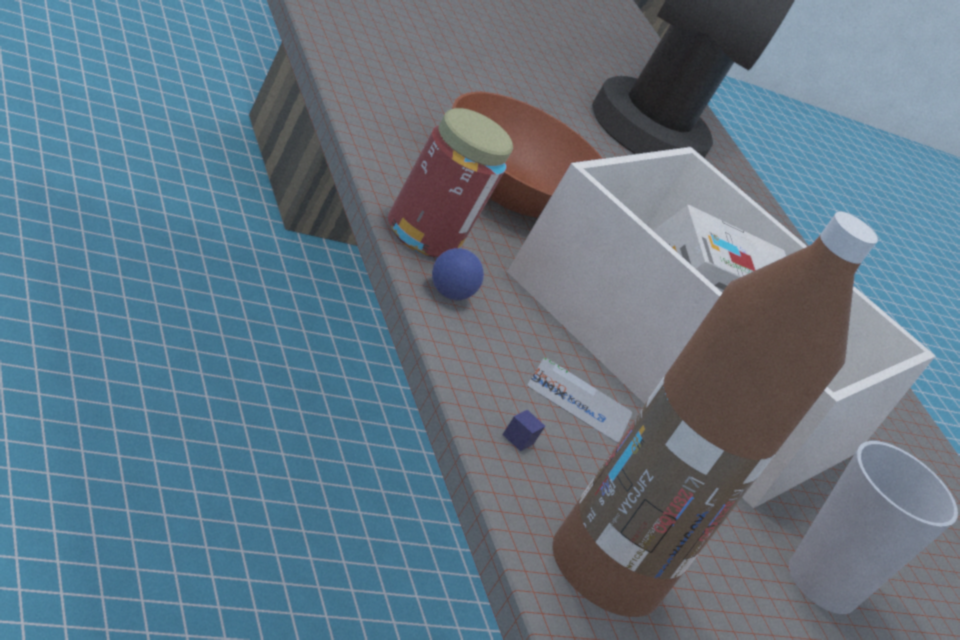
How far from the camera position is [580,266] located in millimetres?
1297

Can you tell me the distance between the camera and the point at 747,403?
3.100ft

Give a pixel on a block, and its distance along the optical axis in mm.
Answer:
[523, 430], 1135 mm

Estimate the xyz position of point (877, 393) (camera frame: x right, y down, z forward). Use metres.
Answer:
(0.329, 0.061, 1.261)

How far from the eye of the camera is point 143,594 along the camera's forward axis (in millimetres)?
1801

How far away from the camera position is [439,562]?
2.092 metres

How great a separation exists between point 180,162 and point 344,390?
56.1 cm

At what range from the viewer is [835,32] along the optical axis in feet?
14.047

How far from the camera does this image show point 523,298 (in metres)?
1.323

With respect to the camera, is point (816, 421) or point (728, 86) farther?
point (728, 86)

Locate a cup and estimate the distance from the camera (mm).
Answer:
(870, 527), 1115 mm

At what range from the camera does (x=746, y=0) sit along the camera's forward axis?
5.251ft

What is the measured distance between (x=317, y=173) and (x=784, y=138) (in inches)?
76.18

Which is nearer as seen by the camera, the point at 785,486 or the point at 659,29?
the point at 785,486

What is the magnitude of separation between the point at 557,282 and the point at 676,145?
42.2 centimetres

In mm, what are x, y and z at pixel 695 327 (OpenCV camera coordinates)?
(175, 6, 1237)

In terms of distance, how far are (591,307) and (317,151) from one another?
1.290 metres

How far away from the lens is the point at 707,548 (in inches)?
45.51

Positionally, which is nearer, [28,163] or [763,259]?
[763,259]
